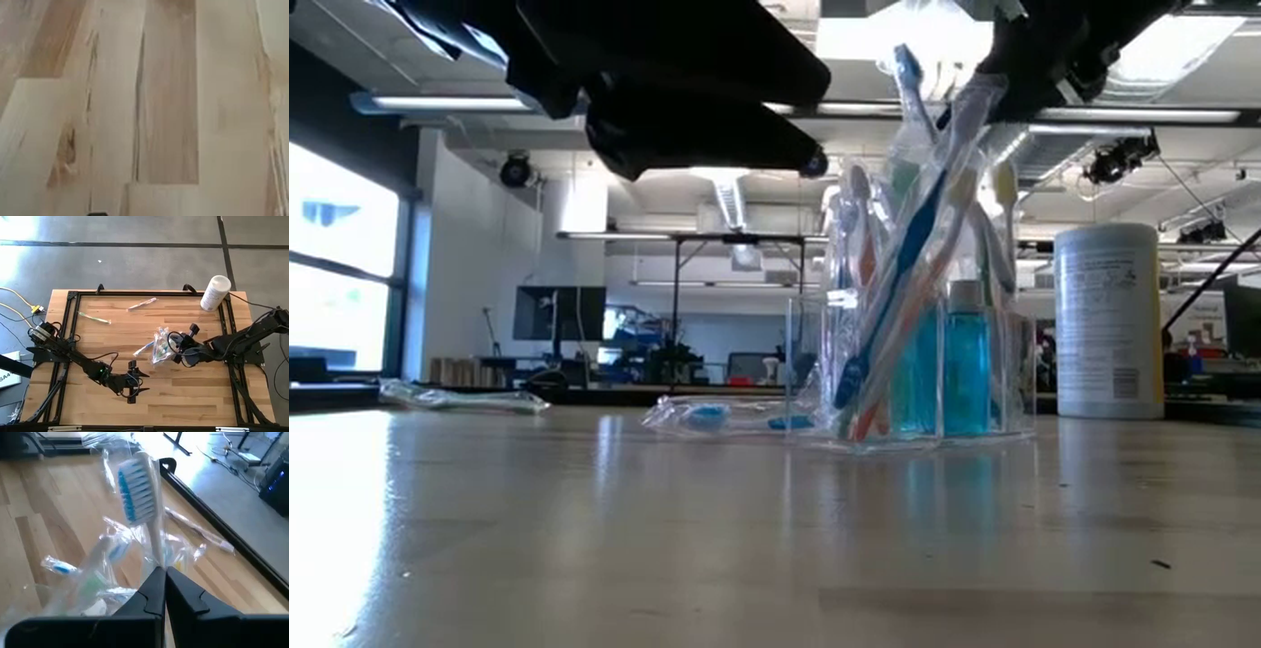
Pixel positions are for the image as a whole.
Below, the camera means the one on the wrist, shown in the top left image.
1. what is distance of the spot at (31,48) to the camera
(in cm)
About 38.6 cm.
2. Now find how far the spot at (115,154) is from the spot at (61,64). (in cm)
Looks like 10.9 cm.
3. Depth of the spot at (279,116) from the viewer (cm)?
Maybe 30.8 cm.
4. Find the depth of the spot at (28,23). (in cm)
About 41.6 cm.
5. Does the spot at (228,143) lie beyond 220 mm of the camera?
Yes.
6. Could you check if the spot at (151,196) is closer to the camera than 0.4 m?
Yes.
